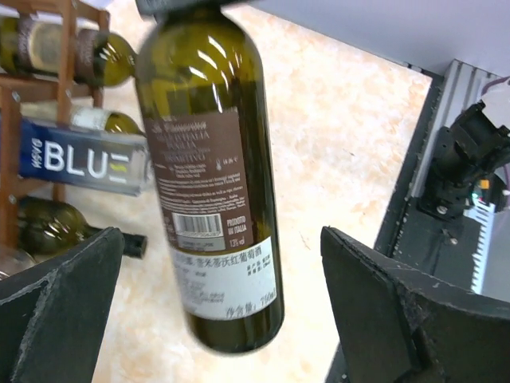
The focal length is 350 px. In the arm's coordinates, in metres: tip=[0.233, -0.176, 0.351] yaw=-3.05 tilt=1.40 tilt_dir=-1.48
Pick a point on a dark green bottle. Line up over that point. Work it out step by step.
Dark green bottle: pixel (198, 72)
Spot straight below the gripper: (218, 278)
Gap right in the picture ~ -0.011 m
Gap up in the picture ~ 0.081 m
Picture right, in the arm's axes = (cos(yaw), sin(yaw)) = (cos(-3.05), sin(-3.05)) = (-0.996, -0.091)
Picture up, in the arm's axes = (-sin(yaw), cos(yaw)) = (0.091, -0.996)
Move = gap right * picture right + gap up * picture up = -0.011 * (-0.996, -0.091) + 0.081 * (0.091, -0.996) = (0.018, -0.080) m
New position = tip + move = (0.233, -0.176) + (0.018, -0.080) = (0.251, -0.256) m
Distance to move = sqrt(0.018**2 + (-0.080)**2) = 0.082 m
Already lined up (within 0.02 m)? 0.082 >= 0.02, so no
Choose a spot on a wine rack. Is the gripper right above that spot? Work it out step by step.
Wine rack: pixel (9, 89)
Spot straight below the gripper: (218, 278)
Gap right in the picture ~ -0.199 m
Gap up in the picture ~ 0.188 m
Picture right, in the arm's axes = (cos(yaw), sin(yaw)) = (cos(-3.05), sin(-3.05)) = (-0.996, -0.091)
Picture up, in the arm's axes = (-sin(yaw), cos(yaw)) = (0.091, -0.996)
Move = gap right * picture right + gap up * picture up = -0.199 * (-0.996, -0.091) + 0.188 * (0.091, -0.996) = (0.215, -0.169) m
New position = tip + move = (0.233, -0.176) + (0.215, -0.169) = (0.448, -0.345) m
Distance to move = sqrt(0.215**2 + (-0.169)**2) = 0.273 m
Lined up (within 0.02 m)? 0.273 >= 0.02, so no
